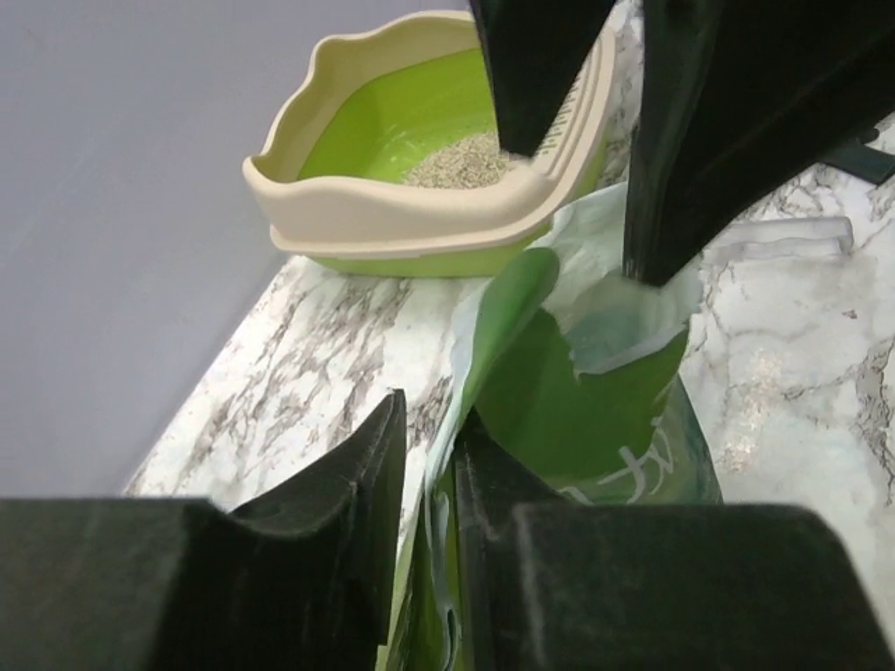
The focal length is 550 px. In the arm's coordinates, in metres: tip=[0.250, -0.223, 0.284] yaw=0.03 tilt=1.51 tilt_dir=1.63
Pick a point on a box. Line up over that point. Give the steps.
Box: pixel (407, 217)
Going straight down, the gripper lands at: (638, 595)
Offset right in the image ≈ -0.111 m
Offset up in the image ≈ 0.288 m
Image right, in the arm's axes = (cos(yaw), sin(yaw)) = (cos(0.03), sin(0.03)) = (1.000, 0.030)
Image up, in the arm's axes = (-sin(yaw), cos(yaw)) = (-0.030, 1.000)
Move = offset right × image right + offset up × image up = -0.111 × (1.000, 0.030) + 0.288 × (-0.030, 1.000) = (-0.120, 0.285) m
Target = tip + move = (0.250, -0.223) + (-0.120, 0.285) = (0.130, 0.062) m
Distance to move = √((-0.120)² + 0.285²) = 0.309 m
Already lined up (within 0.02 m)? 0.309 ≥ 0.02, so no
